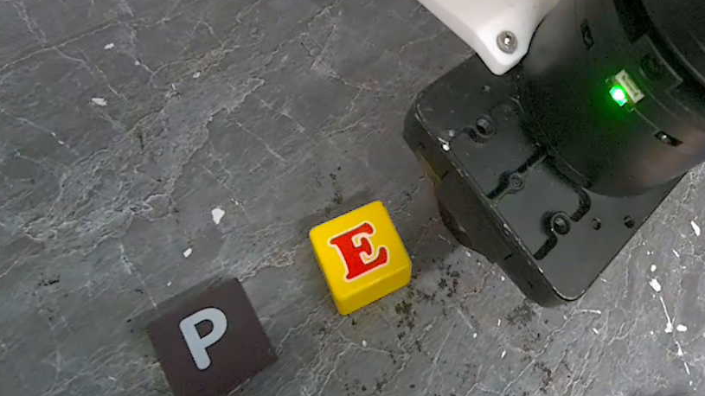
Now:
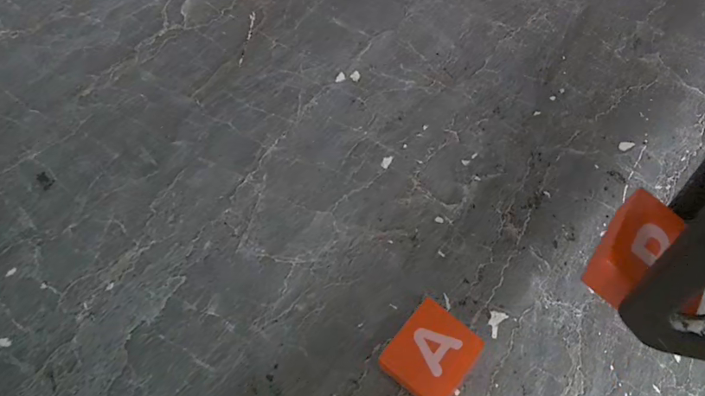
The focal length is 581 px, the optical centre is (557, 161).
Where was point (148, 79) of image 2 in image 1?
out of view
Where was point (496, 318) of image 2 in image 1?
hidden
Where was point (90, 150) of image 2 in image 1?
out of view
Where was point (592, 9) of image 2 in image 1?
out of view
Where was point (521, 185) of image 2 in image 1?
hidden
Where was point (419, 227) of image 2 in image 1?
hidden
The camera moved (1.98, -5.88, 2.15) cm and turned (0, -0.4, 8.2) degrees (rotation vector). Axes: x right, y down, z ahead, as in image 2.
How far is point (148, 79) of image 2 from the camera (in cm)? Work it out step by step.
Same point in image 1: out of view, so can't triangulate
Depth ≈ 27.7 cm
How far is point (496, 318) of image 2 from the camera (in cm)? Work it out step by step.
Same point in image 1: hidden, so can't triangulate
Depth ≈ 25.0 cm
